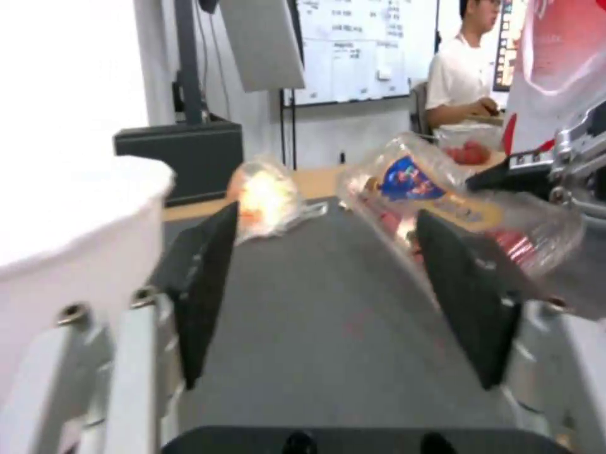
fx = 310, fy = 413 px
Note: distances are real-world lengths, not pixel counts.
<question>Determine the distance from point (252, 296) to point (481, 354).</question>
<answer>~0.203 m</answer>
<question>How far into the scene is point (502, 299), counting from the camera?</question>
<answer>~0.090 m</answer>
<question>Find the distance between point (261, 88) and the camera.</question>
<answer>~1.913 m</answer>
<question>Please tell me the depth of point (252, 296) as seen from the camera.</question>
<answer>~0.274 m</answer>
